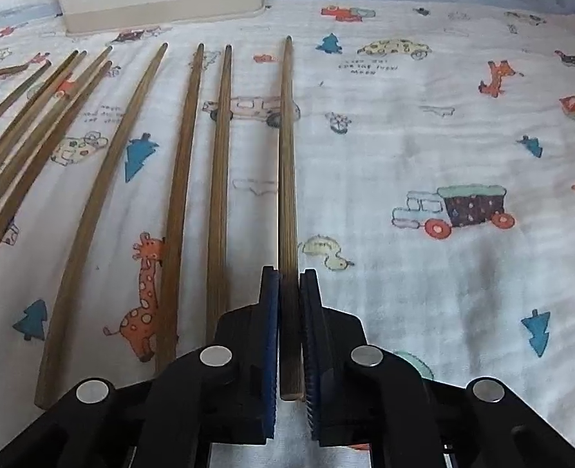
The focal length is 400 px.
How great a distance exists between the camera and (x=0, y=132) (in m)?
0.214

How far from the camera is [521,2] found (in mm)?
318

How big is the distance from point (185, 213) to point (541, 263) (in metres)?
0.155

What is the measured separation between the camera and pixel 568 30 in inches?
11.22

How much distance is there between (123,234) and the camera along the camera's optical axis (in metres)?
0.162

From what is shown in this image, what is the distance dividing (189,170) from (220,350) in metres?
0.118

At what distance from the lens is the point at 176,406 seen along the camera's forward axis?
67 mm

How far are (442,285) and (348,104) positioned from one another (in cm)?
11.6

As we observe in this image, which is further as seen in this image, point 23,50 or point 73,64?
point 23,50

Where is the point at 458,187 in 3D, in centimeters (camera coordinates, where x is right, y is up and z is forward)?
(7.9, 2.0, 17.1)

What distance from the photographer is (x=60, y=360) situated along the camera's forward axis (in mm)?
128

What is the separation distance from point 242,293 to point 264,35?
205mm

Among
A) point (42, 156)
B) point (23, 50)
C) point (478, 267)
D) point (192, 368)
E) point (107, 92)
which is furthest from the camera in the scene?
point (23, 50)

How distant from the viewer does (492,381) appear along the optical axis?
2.76 inches

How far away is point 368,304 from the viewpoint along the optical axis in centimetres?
14.1

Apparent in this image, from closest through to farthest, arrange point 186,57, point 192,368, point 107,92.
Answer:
point 192,368 < point 107,92 < point 186,57

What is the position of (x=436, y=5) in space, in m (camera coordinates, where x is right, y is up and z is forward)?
(0.139, 0.204, 0.300)

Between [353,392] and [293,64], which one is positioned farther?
[293,64]

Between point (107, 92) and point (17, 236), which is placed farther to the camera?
point (107, 92)

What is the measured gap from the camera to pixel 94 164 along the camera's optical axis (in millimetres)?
187

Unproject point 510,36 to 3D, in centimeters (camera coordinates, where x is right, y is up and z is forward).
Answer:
(18.9, 15.9, 26.4)

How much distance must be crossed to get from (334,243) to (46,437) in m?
0.124
